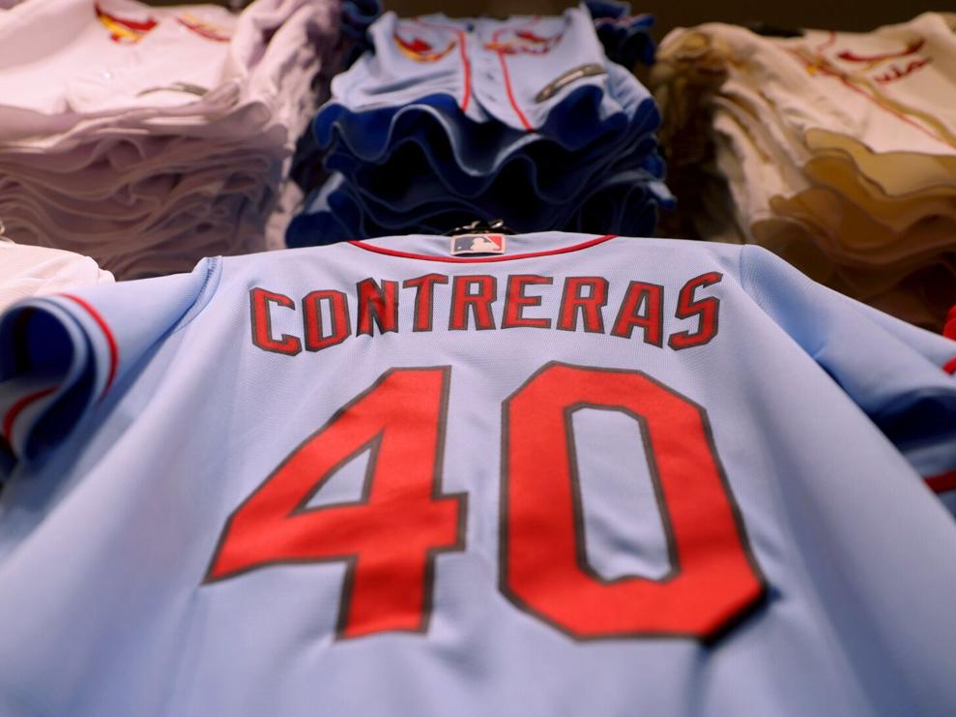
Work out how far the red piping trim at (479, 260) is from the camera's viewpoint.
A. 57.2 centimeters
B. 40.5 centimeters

A.

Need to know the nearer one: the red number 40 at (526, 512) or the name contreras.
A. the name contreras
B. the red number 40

B.

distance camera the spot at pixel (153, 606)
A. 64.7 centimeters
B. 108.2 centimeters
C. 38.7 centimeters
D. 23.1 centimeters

C.

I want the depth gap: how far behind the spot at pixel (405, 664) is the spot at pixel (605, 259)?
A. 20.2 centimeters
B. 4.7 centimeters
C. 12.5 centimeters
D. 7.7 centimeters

A.

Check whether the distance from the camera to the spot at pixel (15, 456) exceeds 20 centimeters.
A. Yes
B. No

A.

